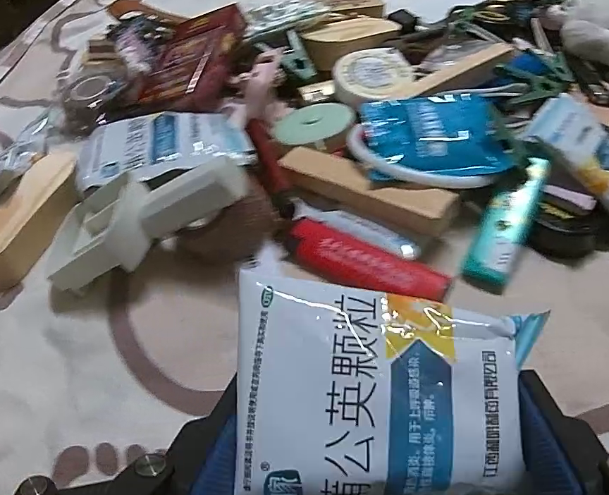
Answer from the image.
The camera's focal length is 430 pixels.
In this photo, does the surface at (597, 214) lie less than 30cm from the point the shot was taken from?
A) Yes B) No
A

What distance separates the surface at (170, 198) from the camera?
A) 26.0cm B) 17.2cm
B

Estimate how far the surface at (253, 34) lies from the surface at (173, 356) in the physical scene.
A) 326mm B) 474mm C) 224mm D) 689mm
C

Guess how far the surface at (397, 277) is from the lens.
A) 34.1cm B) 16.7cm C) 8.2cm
B

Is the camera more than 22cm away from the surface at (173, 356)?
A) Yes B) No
B

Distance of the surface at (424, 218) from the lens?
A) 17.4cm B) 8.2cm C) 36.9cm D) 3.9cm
A

